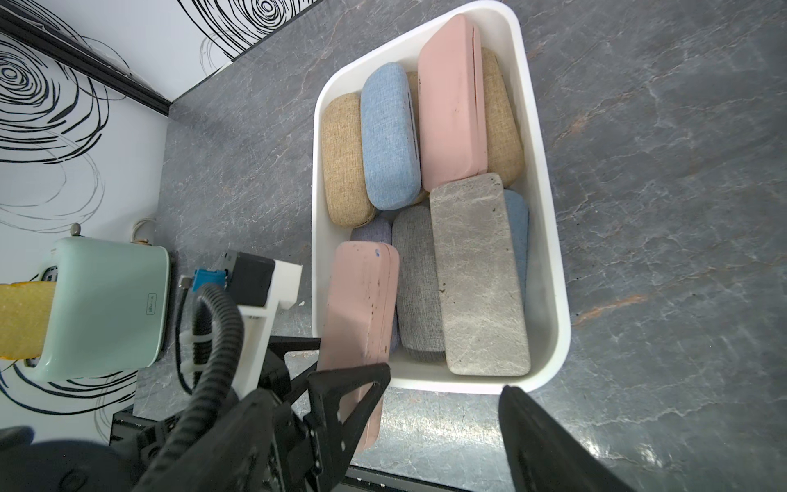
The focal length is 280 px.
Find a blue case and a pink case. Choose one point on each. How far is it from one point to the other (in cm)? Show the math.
Blue case: at (392, 161), depth: about 29.0 cm
Pink case: at (452, 120), depth: about 27.2 cm
Gap in the image plane: about 6.8 cm
Depth gap = 29.0 - 27.2 = 1.8 cm
Total distance = sqrt(gap in the image plane^2 + depth gap^2) = sqrt(6.8^2 + 1.8^2) = 7.0 cm
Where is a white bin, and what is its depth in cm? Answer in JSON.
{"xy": [547, 320], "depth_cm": 21.8}
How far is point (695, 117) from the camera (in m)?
0.245
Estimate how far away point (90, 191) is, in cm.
62.2
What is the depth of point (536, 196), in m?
0.237
